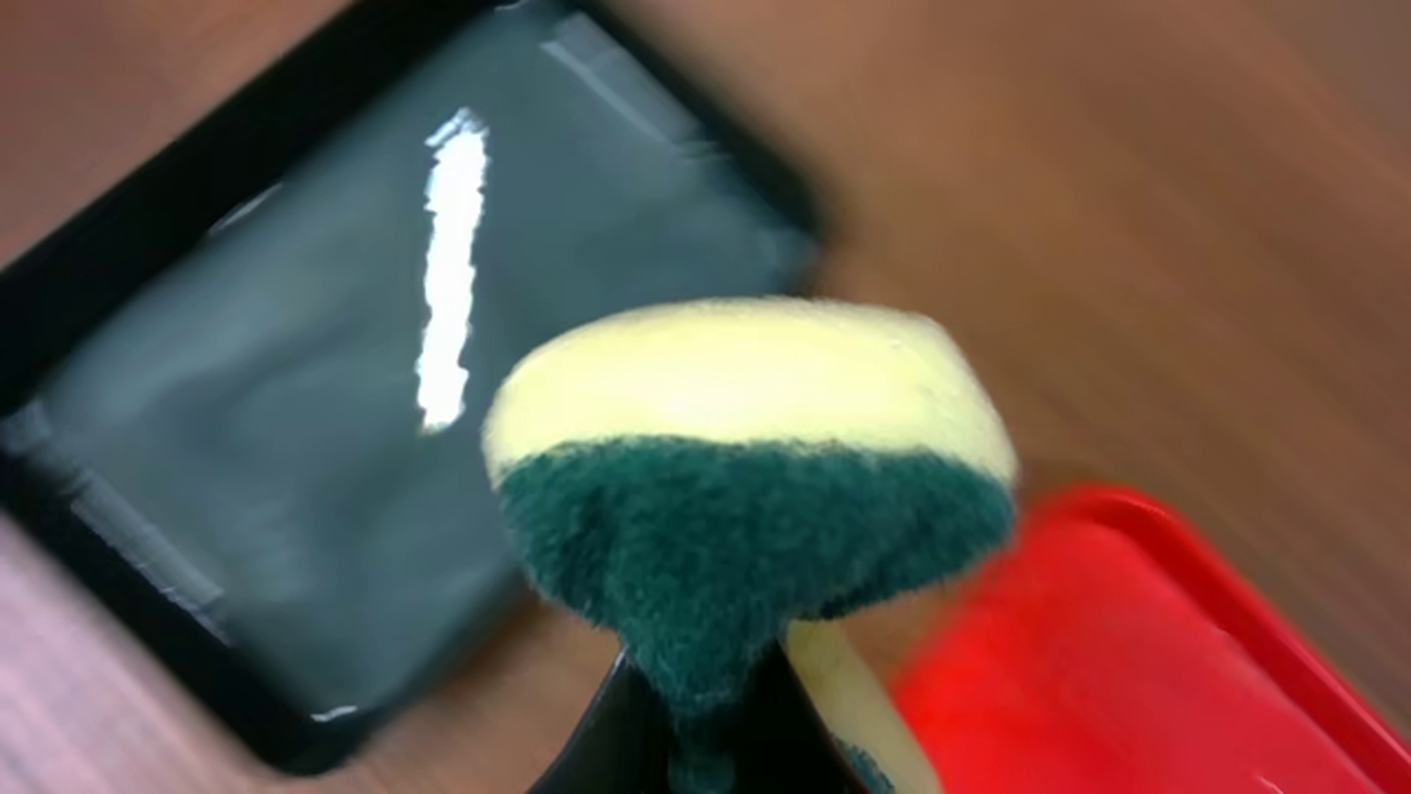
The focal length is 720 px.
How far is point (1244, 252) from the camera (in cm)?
33.6
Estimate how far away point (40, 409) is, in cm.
25.1
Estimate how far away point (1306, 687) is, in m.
0.294
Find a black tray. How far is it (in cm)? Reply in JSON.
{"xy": [243, 464], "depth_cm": 25.7}
